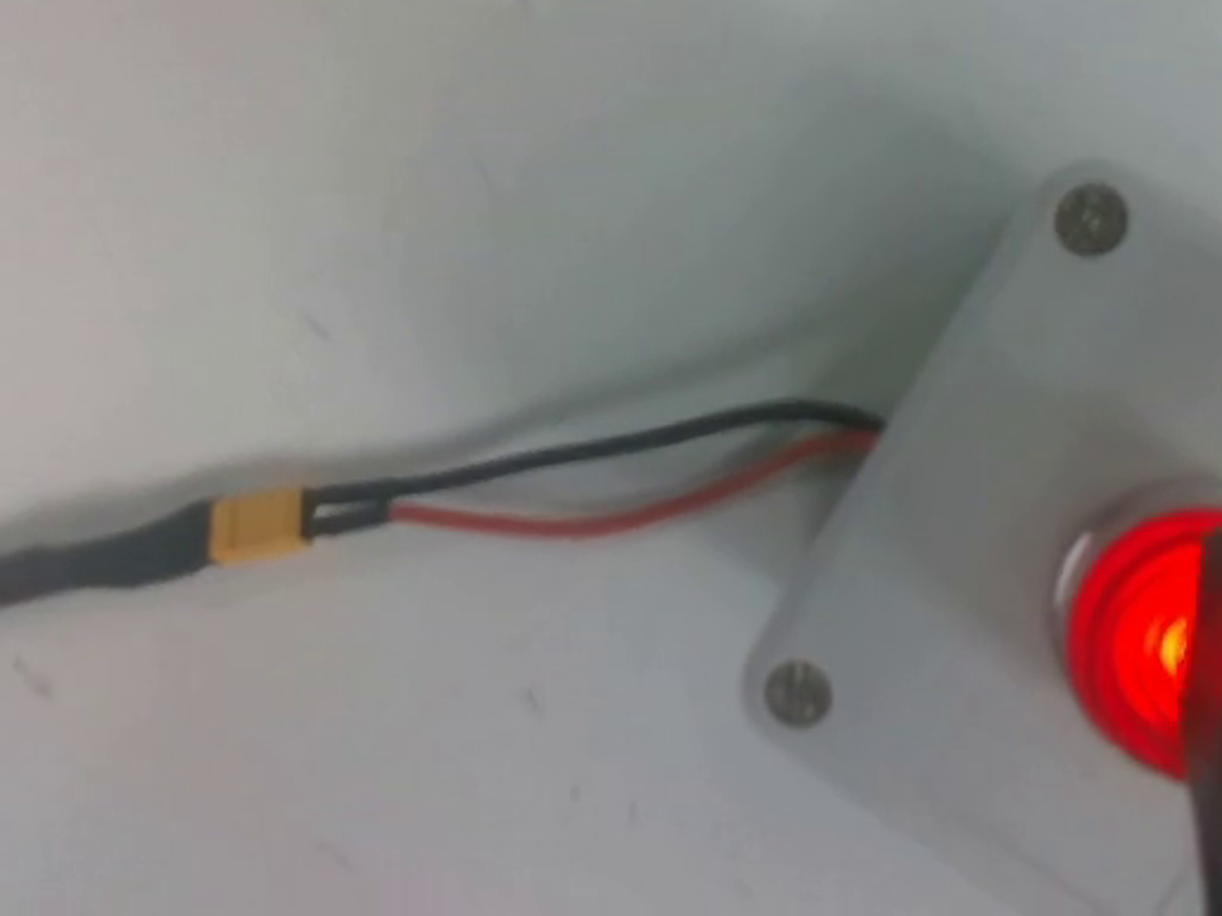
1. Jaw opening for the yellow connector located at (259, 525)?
0.4 inches
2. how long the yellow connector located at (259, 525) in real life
0.6 inches
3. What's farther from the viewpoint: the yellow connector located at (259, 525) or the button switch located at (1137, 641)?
the yellow connector
